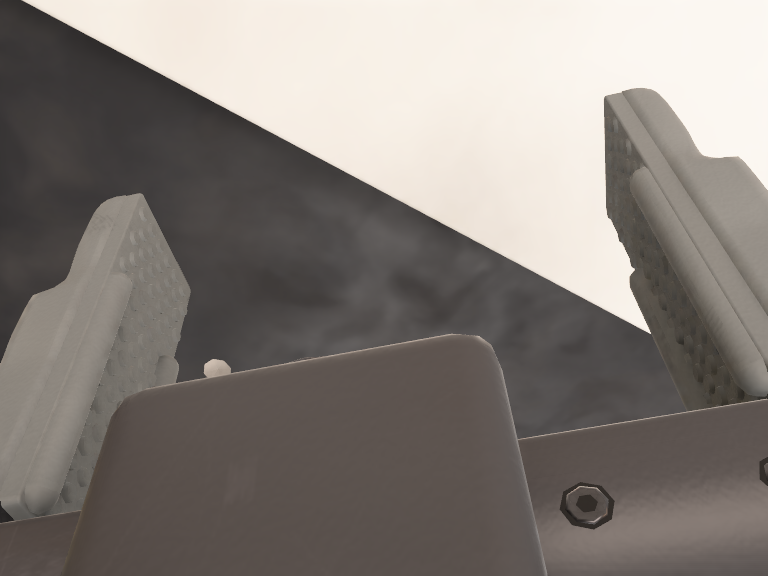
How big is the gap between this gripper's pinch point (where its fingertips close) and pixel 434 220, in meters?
0.092

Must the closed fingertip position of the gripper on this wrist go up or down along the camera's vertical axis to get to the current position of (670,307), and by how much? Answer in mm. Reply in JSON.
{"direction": "down", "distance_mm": 22}

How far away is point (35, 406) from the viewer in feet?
0.357

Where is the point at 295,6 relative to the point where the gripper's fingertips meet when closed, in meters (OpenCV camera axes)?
(-0.021, -0.052, 0.027)

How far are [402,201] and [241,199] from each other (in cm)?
5.4

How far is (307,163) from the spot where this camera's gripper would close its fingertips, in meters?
0.080

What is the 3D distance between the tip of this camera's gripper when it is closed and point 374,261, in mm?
101

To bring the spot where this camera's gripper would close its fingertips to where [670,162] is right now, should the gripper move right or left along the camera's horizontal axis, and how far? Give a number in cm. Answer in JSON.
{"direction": "right", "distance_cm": 4.8}

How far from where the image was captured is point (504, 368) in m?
0.295

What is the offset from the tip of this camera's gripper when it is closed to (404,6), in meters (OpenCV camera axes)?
(0.006, -0.052, 0.028)

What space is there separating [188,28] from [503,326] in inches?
6.13

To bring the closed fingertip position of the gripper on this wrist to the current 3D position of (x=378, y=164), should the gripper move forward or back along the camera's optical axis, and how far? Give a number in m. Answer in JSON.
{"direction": "forward", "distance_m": 0.057}

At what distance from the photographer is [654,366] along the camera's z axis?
29.7 cm

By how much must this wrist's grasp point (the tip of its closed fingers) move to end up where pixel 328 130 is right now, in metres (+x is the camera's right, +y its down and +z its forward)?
(-0.015, -0.026, 0.050)

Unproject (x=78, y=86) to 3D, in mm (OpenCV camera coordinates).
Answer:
(-88, -58, 212)

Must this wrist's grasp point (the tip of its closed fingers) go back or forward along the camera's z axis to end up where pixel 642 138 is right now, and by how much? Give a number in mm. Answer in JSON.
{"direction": "back", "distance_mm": 29}

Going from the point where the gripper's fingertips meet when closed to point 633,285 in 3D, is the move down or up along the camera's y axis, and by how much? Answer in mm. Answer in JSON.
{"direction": "down", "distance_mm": 18}

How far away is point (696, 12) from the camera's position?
18.9 centimetres

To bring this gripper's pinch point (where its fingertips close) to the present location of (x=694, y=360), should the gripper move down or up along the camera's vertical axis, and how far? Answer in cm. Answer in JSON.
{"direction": "down", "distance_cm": 3.0}

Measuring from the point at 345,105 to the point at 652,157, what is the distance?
0.100m
